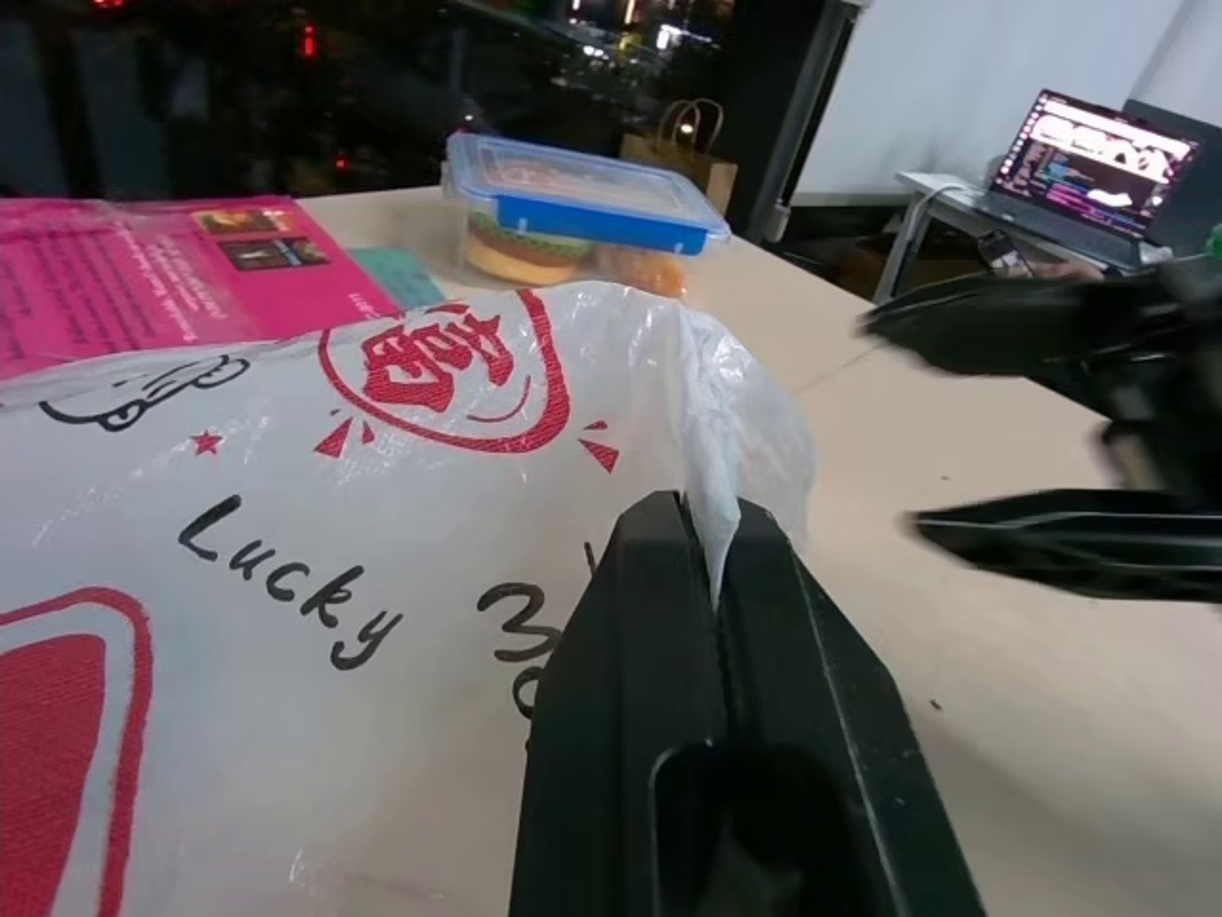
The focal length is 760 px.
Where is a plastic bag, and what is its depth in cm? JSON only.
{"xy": [294, 562], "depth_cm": 11.5}
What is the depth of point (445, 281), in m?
0.538
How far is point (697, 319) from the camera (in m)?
0.127
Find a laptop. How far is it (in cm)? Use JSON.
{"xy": [1083, 180], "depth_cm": 133.9}
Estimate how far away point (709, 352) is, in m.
0.120
